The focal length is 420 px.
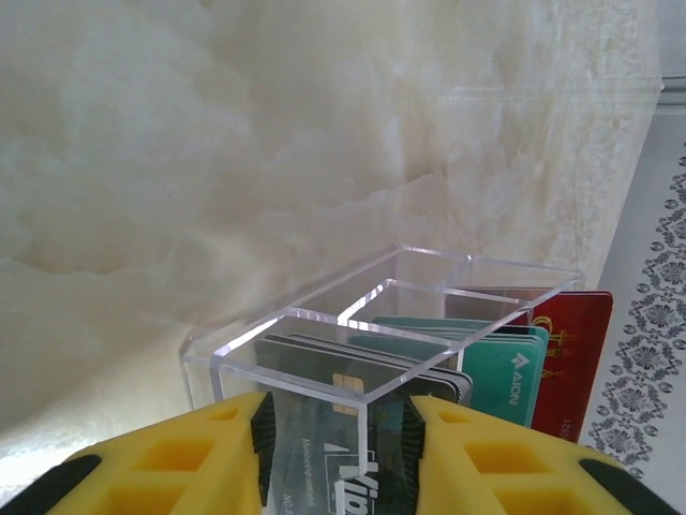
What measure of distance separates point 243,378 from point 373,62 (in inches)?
4.08

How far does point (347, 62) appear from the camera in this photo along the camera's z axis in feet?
0.411

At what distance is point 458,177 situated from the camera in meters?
0.193

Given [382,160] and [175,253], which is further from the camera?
[382,160]

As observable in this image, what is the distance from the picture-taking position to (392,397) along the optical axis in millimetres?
107

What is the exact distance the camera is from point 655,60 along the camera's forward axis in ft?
1.501

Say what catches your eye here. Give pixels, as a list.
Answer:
- clear acrylic box (375, 288)

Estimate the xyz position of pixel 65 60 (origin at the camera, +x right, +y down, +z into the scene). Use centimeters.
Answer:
(-4.9, -3.6, 7.5)

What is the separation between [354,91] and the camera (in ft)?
0.427

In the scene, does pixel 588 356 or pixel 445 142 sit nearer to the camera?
pixel 588 356

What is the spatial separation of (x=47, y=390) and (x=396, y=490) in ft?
0.302

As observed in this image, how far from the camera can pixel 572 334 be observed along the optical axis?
0.466 ft

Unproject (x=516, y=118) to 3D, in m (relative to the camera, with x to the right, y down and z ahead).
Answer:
(0.096, -0.076, 0.224)

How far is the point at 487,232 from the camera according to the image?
23.3cm

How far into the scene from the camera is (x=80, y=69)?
7.7 cm

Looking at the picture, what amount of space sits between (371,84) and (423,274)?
0.089 metres

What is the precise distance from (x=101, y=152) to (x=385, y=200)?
3.86 inches

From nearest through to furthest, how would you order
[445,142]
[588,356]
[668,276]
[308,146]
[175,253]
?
1. [175,253]
2. [308,146]
3. [588,356]
4. [445,142]
5. [668,276]
